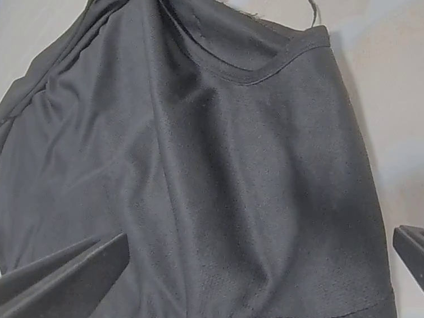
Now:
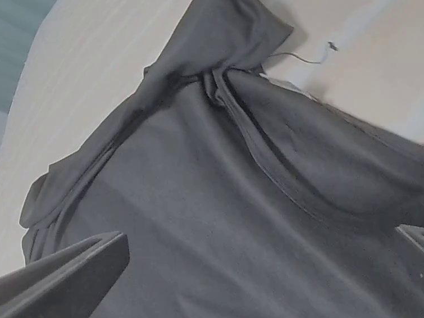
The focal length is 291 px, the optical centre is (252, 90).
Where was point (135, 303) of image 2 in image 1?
[79, 199]
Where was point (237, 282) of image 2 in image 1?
[160, 177]
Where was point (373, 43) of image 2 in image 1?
out of view
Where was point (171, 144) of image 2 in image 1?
[122, 54]
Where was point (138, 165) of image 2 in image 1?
[94, 74]
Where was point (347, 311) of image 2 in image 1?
[244, 208]
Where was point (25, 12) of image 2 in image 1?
out of view
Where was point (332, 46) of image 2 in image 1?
out of view
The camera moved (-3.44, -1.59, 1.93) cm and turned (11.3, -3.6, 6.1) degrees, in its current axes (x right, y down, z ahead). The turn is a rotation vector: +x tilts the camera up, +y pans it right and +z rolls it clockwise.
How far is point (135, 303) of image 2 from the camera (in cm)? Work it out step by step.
Match in image 1: (79, 199)
Lens distortion: too large to triangulate
Depth by eye ≈ 20.4 cm
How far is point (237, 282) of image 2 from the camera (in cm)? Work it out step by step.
Match in image 1: (160, 177)
Lens distortion: too large to triangulate
Depth by eye ≈ 16.0 cm
